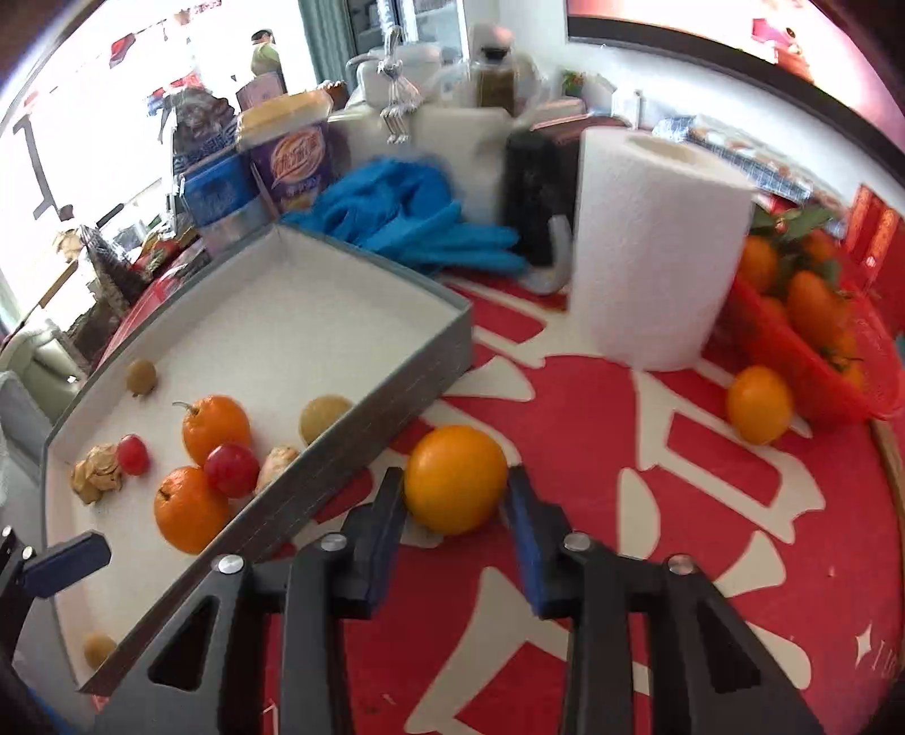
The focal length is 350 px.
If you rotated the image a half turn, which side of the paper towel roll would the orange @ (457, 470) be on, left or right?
Right
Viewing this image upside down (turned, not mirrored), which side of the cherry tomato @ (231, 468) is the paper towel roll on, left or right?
Left
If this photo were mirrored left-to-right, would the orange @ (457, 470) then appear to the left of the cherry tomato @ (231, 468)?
Yes
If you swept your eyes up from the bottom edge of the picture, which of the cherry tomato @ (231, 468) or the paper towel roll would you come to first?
The cherry tomato
